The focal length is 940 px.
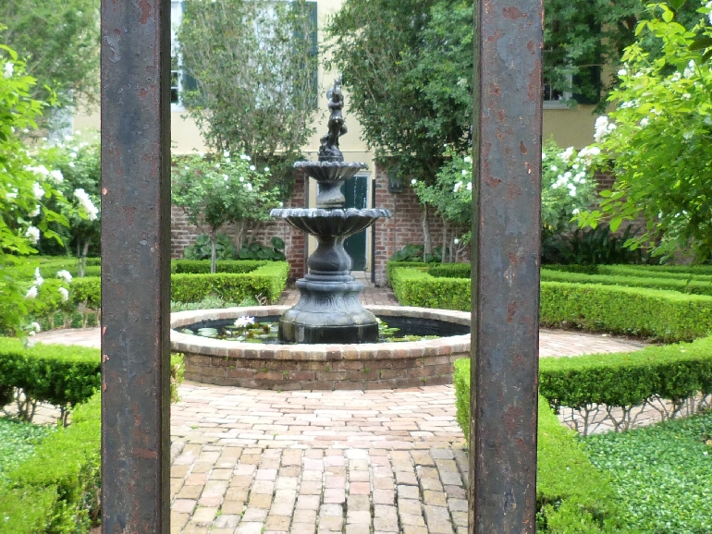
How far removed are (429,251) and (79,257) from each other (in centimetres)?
767

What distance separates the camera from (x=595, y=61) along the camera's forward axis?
64.2ft

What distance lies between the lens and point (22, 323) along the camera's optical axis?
6162mm

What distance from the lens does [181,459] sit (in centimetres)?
614

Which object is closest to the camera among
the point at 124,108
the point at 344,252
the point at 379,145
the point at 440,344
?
the point at 124,108

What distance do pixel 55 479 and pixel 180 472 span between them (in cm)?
165

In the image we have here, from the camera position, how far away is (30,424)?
22.0 ft

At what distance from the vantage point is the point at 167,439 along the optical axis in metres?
1.00

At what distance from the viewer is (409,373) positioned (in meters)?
9.01

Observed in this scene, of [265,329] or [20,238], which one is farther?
[265,329]

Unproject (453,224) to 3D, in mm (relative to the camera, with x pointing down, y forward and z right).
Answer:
(-942, 20918, 2127)

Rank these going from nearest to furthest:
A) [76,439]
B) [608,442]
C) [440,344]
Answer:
[76,439] → [608,442] → [440,344]

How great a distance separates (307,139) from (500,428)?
20906 mm

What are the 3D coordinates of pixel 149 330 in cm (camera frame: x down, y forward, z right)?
(6, 95, -21)

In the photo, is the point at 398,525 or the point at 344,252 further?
the point at 344,252

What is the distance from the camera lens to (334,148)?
38.5ft

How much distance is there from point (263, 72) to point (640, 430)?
51.2 ft

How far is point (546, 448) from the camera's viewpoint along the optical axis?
502 cm

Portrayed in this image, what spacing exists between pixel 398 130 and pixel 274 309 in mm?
8413

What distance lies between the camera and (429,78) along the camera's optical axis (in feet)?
65.9

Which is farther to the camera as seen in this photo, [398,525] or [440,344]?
[440,344]

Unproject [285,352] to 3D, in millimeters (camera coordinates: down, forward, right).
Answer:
(792, 8692, -660)

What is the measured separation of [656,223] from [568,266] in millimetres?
13409
